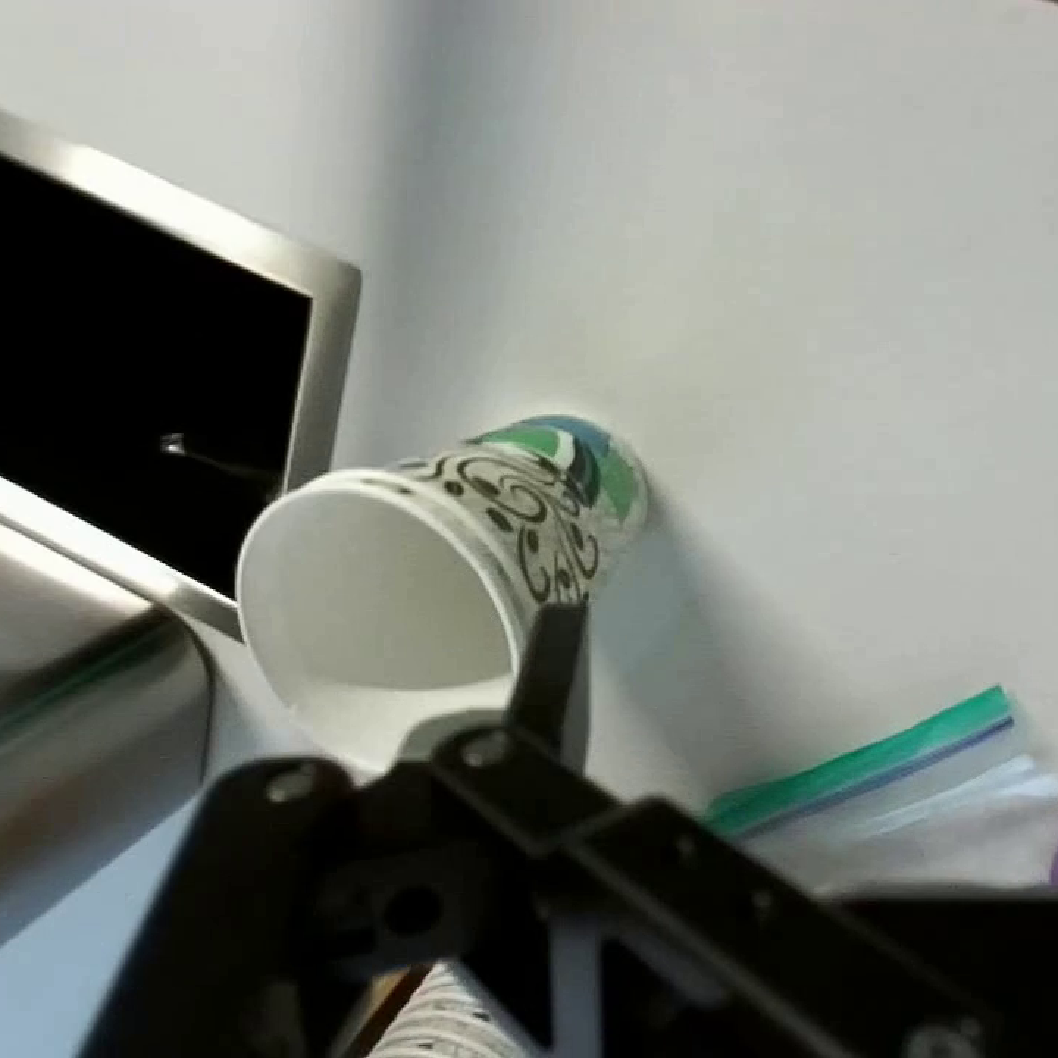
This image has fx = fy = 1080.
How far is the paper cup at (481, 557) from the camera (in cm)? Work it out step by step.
Physical size ≈ 13.6 cm
Edges: (261, 668), (642, 478)
Apparent size = sqrt((642 - 261)^2 + (668 - 478)^2) = 426 px
Depth = focal length * physical size / apparent size = 1080 * 13.6 / 426 = 34.5 cm
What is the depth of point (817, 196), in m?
0.325
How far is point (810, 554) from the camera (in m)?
0.371
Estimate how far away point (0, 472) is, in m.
0.494
